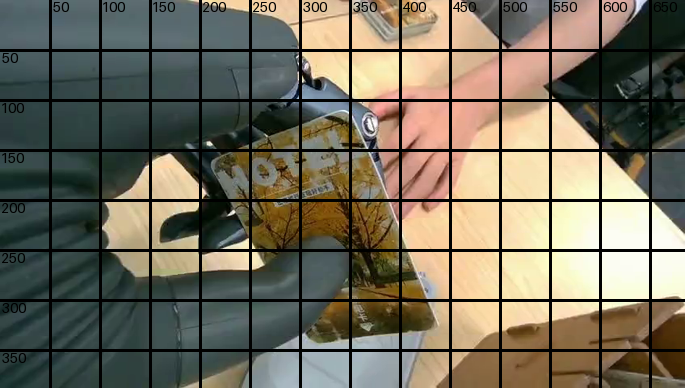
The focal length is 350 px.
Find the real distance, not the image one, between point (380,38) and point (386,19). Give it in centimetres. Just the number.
2.0
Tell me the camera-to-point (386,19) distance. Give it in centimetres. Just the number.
36.9
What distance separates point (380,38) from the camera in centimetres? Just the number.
38.2
